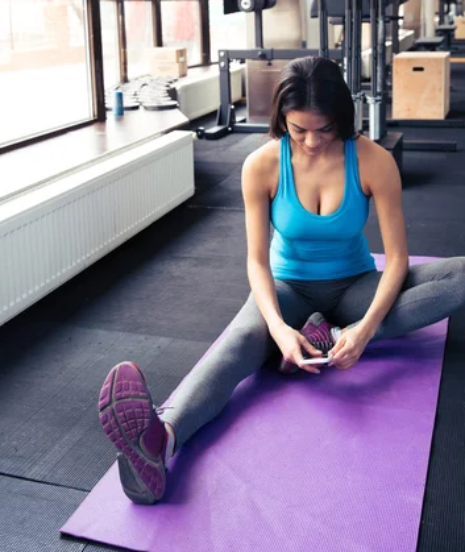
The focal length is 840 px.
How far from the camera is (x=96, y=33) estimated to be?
4.18 metres

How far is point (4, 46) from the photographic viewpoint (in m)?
3.72

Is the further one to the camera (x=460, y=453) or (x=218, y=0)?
(x=218, y=0)

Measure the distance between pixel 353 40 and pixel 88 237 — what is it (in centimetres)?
146

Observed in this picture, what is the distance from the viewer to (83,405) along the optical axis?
212cm

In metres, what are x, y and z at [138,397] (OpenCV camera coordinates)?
(-0.18, 0.23, 1.59)

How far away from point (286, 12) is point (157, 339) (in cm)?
454

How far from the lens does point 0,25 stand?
144 inches

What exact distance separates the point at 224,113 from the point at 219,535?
16.3ft

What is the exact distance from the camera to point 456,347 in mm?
2385

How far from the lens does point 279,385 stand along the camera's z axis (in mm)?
2138

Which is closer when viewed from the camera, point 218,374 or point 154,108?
point 218,374

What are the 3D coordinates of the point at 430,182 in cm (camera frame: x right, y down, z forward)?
(106, -50, 448)

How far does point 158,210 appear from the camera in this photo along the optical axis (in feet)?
12.3

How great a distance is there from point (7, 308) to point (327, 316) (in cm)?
101

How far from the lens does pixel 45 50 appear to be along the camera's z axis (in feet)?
13.2

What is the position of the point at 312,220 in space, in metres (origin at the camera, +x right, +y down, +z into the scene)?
(0.20, -0.14, 2.10)

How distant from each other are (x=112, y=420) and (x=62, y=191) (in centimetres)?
145

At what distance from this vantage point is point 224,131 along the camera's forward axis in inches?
242

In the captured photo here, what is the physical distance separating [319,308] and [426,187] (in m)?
2.33

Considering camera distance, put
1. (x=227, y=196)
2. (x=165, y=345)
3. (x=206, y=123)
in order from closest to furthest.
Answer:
(x=165, y=345) < (x=227, y=196) < (x=206, y=123)

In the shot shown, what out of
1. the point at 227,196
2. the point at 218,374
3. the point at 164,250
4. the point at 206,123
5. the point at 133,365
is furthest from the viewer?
the point at 206,123
